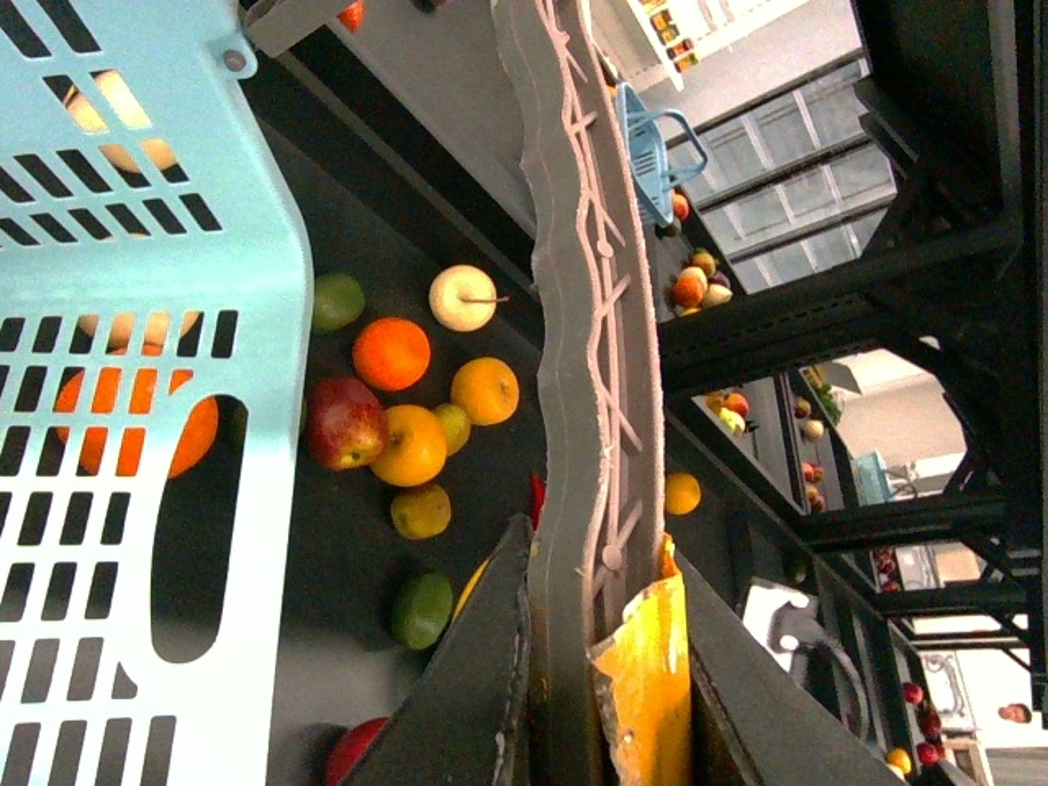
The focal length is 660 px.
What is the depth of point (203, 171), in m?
0.239
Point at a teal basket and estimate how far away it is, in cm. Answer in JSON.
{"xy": [148, 208], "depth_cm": 25.7}
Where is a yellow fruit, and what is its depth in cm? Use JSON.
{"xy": [485, 388], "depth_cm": 79.0}
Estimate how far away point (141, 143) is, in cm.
22.7
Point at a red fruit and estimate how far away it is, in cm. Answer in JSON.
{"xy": [347, 426], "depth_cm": 58.6}
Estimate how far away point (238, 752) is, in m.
0.214
